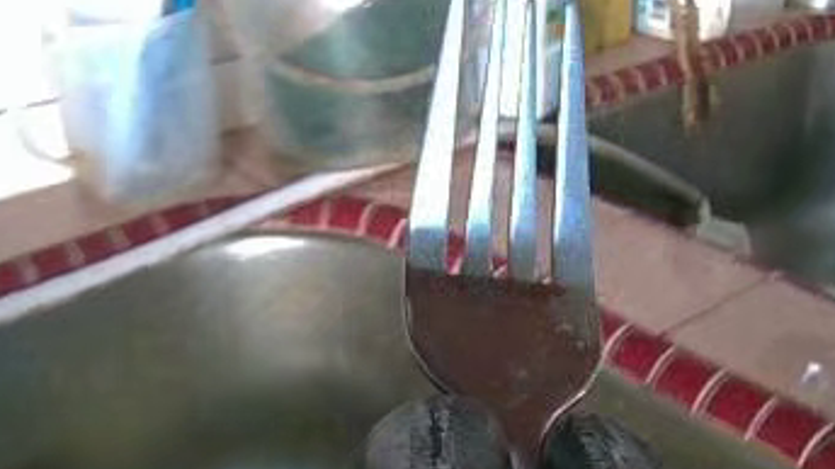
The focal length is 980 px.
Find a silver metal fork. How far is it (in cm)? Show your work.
Position in the image: (508, 338)
Opposite edges: (409, 244), (591, 244)
Apparent size = 591 - 409 = 182 px
Real size: about 2.3 cm
Distance from the camera = focal length * real size / apparent size = 980 * 2.3 / 182 = 12.4 cm
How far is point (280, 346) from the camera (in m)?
0.44
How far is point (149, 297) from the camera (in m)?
0.40
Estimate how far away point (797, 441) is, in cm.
28.9
